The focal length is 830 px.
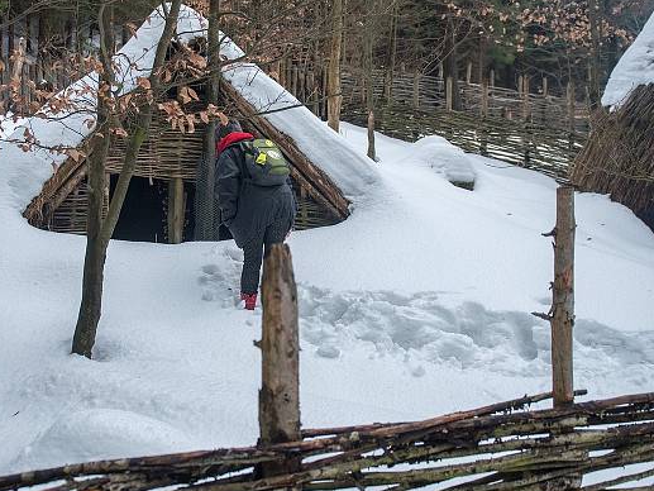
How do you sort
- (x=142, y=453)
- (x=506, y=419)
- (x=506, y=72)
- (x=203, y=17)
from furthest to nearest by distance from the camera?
(x=506, y=72), (x=203, y=17), (x=142, y=453), (x=506, y=419)

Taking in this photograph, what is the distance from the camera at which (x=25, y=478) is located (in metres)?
2.41

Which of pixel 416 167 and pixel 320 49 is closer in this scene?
pixel 416 167

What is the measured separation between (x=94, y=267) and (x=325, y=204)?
258cm

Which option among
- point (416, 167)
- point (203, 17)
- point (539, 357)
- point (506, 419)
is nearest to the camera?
point (506, 419)

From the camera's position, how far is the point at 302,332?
5.94m

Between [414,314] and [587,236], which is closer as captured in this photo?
[414,314]

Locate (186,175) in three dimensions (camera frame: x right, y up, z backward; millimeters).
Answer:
(-1266, 635, -7451)

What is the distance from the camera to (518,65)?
28484 millimetres

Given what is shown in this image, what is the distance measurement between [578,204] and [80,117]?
554cm

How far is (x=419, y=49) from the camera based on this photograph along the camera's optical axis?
21.7m

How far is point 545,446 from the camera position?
2.98 metres

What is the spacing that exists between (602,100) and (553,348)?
25.3 feet

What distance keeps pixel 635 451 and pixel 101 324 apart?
12.2 feet

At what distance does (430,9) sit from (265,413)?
22.5 meters

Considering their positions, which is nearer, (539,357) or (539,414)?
(539,414)

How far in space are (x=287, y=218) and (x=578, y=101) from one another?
22.0m

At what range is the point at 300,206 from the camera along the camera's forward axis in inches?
293

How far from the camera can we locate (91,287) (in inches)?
210

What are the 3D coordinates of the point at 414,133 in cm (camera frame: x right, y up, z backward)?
(191, 245, -1802)

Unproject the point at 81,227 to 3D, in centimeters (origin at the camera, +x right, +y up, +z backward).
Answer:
(-208, 16, -703)

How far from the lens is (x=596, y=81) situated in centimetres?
1607

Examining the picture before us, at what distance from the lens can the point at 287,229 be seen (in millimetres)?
6342
